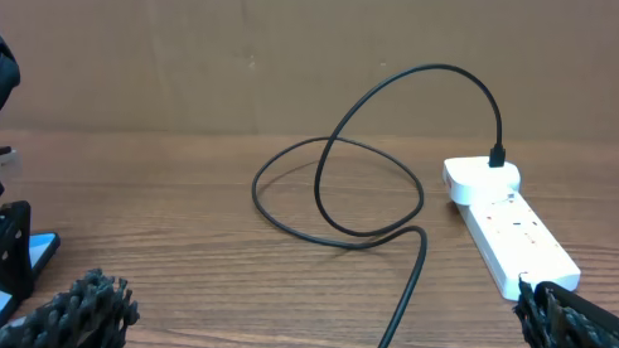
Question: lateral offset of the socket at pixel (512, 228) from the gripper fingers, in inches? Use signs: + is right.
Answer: +6.4

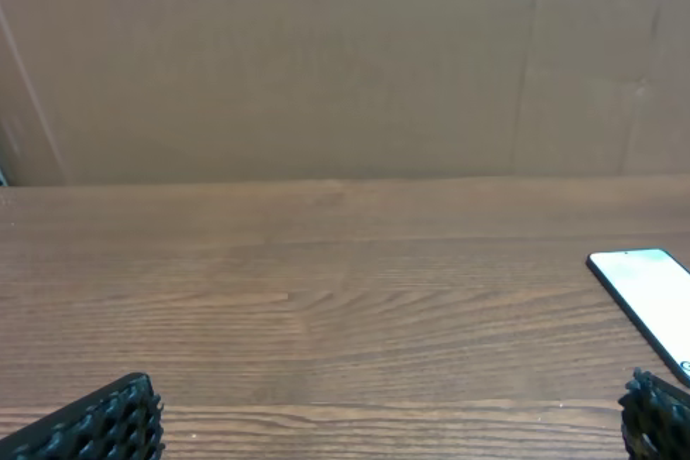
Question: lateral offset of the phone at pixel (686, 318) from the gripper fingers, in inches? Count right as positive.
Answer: +9.2

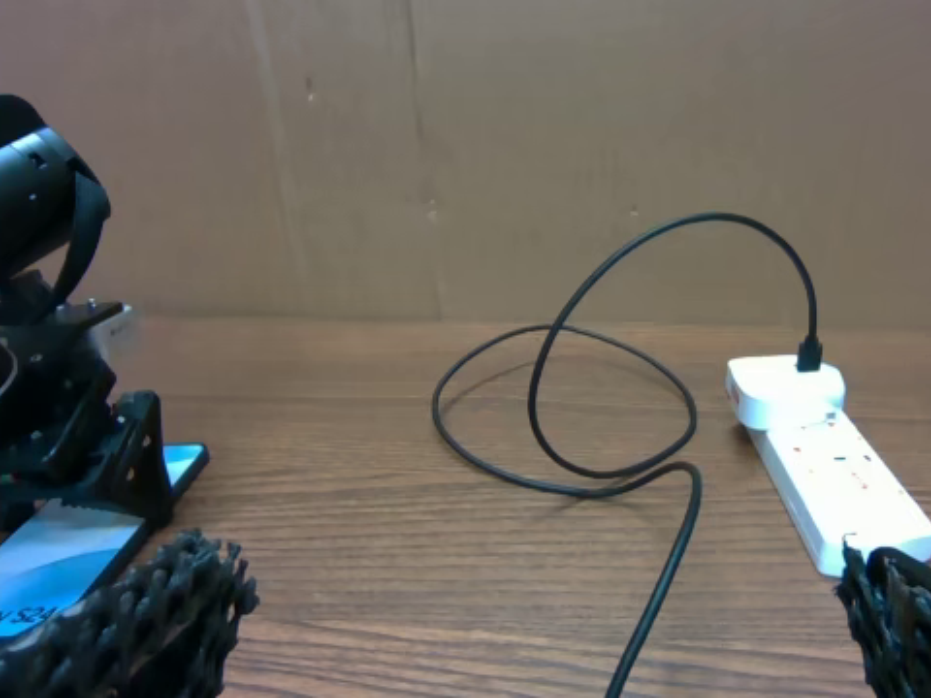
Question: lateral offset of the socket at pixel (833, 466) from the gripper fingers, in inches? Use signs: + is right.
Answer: +6.4

